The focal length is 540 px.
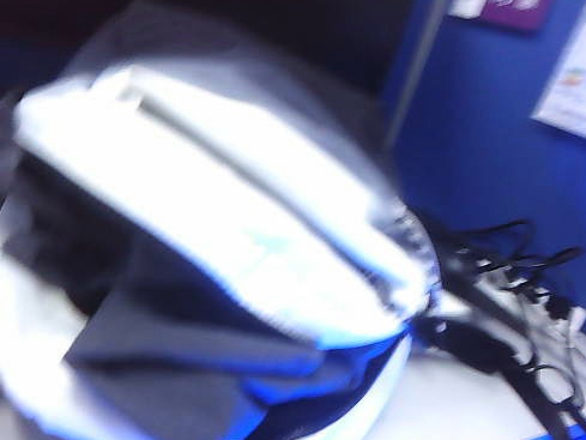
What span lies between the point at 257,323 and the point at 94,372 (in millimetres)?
96

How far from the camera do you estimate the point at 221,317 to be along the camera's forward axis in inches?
12.19

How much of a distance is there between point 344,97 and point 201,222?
1.220 feet

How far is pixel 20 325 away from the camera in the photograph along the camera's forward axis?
0.309 m

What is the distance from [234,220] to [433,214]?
2.545 ft

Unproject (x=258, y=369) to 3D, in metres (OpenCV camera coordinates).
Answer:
(-0.019, 0.084, 0.302)

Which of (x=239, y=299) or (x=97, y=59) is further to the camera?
(x=97, y=59)

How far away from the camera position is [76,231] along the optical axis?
0.356 m

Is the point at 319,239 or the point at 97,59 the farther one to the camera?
the point at 97,59

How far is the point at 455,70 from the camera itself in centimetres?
97.0

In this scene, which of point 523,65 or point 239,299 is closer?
point 239,299

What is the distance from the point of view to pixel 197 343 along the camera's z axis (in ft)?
0.947

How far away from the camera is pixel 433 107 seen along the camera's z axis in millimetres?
1013

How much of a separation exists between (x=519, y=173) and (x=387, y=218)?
47.4 centimetres

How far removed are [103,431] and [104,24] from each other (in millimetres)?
421

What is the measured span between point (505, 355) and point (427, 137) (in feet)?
1.758

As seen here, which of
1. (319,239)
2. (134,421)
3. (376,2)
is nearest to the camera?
(134,421)

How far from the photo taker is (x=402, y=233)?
52.3 centimetres

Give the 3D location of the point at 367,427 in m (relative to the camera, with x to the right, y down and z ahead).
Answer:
(0.056, 0.155, 0.406)

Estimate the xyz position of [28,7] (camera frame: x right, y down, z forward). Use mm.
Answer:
(-261, -209, 537)

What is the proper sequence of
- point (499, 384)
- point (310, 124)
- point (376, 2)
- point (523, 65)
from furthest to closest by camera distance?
point (523, 65)
point (376, 2)
point (499, 384)
point (310, 124)

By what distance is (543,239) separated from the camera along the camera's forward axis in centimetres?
83.8

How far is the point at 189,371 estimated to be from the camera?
285 mm
